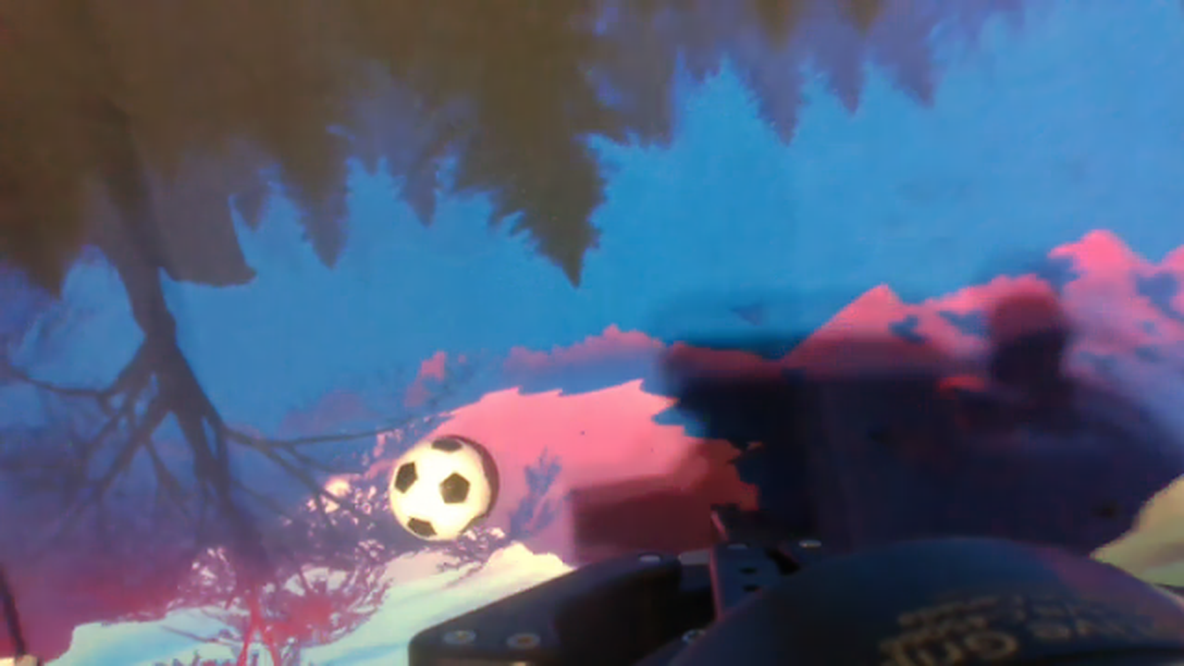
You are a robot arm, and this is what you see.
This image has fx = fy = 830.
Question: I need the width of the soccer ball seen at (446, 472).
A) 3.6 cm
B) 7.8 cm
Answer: A

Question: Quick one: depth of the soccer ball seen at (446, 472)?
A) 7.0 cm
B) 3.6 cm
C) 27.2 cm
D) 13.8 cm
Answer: C

